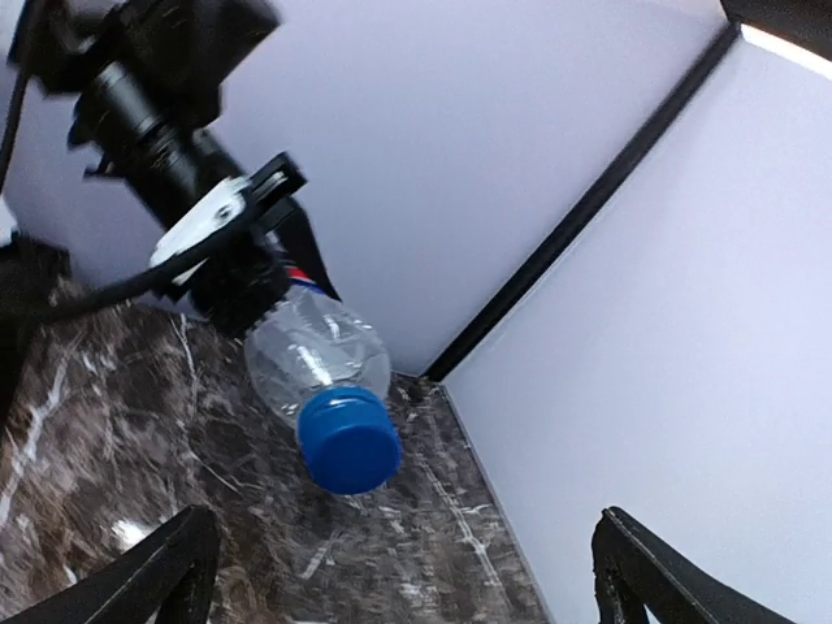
### Between the bottle and the blue cap, which lies closer to the gripper fingers?
The blue cap

